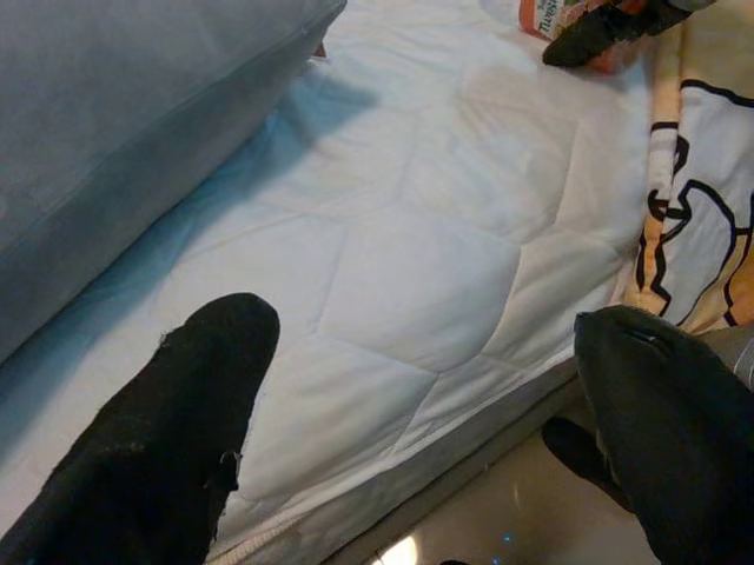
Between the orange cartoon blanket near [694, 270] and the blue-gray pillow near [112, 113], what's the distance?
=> Somewhere around 40.7 centimeters.
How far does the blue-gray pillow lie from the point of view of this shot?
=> I'd estimate 24.9 centimeters.
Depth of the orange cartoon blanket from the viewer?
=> The depth is 36.8 centimeters.
